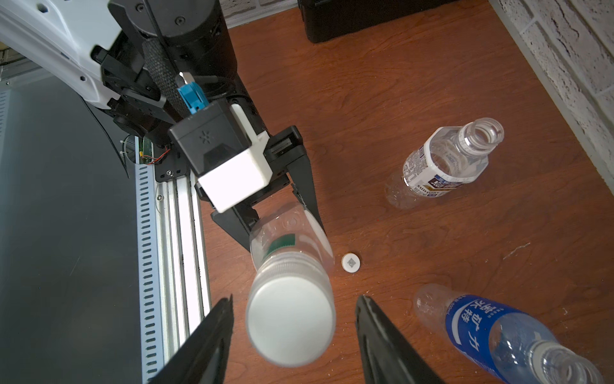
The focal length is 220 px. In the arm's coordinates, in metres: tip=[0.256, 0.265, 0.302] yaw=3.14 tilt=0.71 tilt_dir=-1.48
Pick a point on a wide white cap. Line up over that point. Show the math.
Wide white cap: at (291, 304)
Going straight down, the gripper lands at: (297, 311)
Gap right in the picture ≈ -0.002 m
Gap up in the picture ≈ 0.005 m
Picture right, in the arm's axes = (cos(yaw), sin(yaw)) = (cos(3.14), sin(3.14)) = (-1.000, 0.002)
Picture up, in the arm's axes = (-sin(yaw), cos(yaw)) = (-0.002, -1.000)
Move = gap right × picture right + gap up × picture up = -0.002 × (-1.000, 0.002) + 0.005 × (-0.002, -1.000) = (0.002, -0.005) m
Goal = tip + move = (0.256, 0.265) + (0.002, -0.005) = (0.258, 0.260) m
Distance to move = √(0.002² + (-0.005)²) = 0.005 m
Lined up already (within 0.02 m)? 0.005 < 0.02, so yes
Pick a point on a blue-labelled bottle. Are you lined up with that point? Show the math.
Blue-labelled bottle: at (504, 340)
Going straight down, the gripper lands at: (297, 311)
Gap right in the picture ≈ 0.173 m
Gap up in the picture ≈ -0.048 m
Picture right, in the arm's axes = (cos(yaw), sin(yaw)) = (cos(3.14), sin(3.14)) = (-1.000, 0.002)
Picture up, in the arm's axes = (-sin(yaw), cos(yaw)) = (-0.002, -1.000)
Move = gap right × picture right + gap up × picture up = 0.173 × (-1.000, 0.002) + (-0.048) × (-0.002, -1.000) = (-0.173, 0.048) m
Goal = tip + move = (0.256, 0.265) + (-0.173, 0.048) = (0.083, 0.313) m
Distance to move = √((-0.173)² + 0.048²) = 0.180 m
Lined up (within 0.02 m)? 0.180 ≥ 0.02, so no
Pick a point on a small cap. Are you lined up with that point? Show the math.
Small cap: at (350, 261)
Going straight down, the gripper lands at: (297, 311)
Gap right in the picture ≈ 0.069 m
Gap up in the picture ≈ 0.003 m
Picture right, in the arm's axes = (cos(yaw), sin(yaw)) = (cos(3.14), sin(3.14)) = (-1.000, 0.002)
Picture up, in the arm's axes = (-sin(yaw), cos(yaw)) = (-0.002, -1.000)
Move = gap right × picture right + gap up × picture up = 0.069 × (-1.000, 0.002) + 0.003 × (-0.002, -1.000) = (-0.069, -0.003) m
Goal = tip + move = (0.256, 0.265) + (-0.069, -0.003) = (0.187, 0.262) m
Distance to move = √((-0.069)² + (-0.003)²) = 0.069 m
Lined up (within 0.02 m)? 0.069 ≥ 0.02, so no
